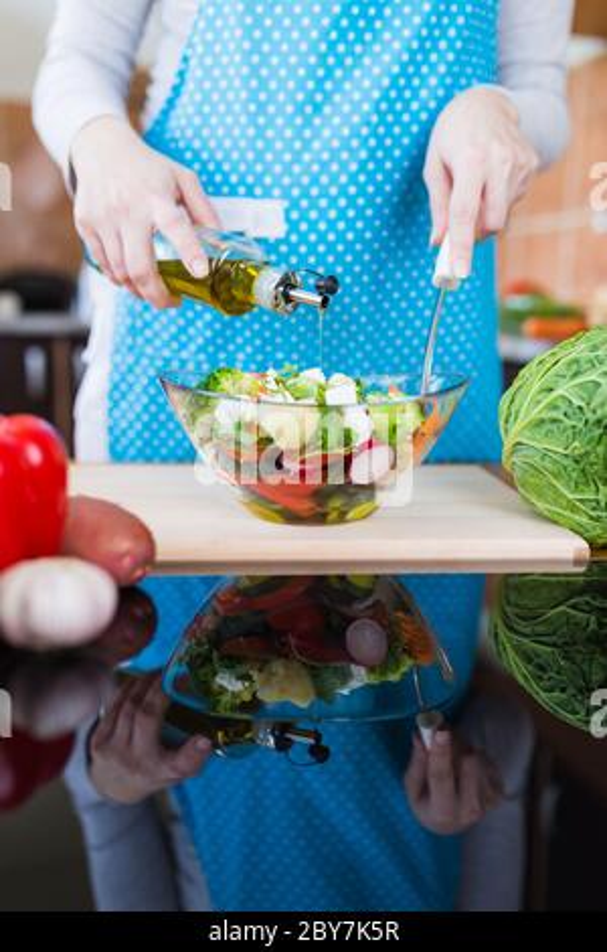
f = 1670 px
The olive oil bottle near (239, 278): how wide?
a: 0.04 m b: 0.06 m
Answer:
b
Can you estimate how long the olive oil bottle near (239, 278) is?
a: 0.19 m b: 0.11 m
Answer:
a
